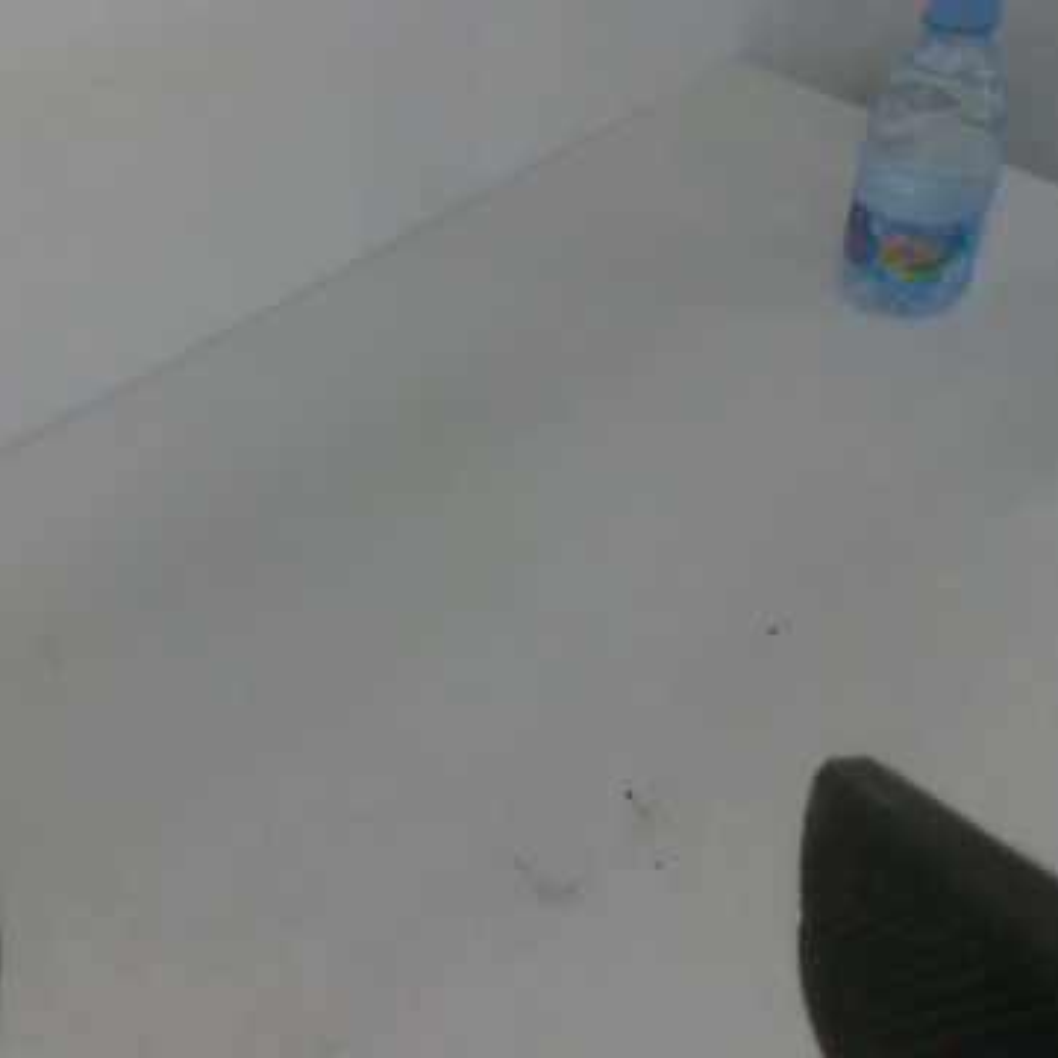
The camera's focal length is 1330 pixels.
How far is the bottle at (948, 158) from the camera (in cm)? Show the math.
True span ≈ 6.1 cm
Endpoints: (864, 144), (997, 167)
Span in the image = √((997 − 864)² + (167 − 144)²) = 135 px
Depth = focal length × true span / span in the image = 1330 × 6.1 / 135 = 60.1 cm
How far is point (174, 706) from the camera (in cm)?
56.2
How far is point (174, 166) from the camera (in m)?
0.657
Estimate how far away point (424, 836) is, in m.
0.505
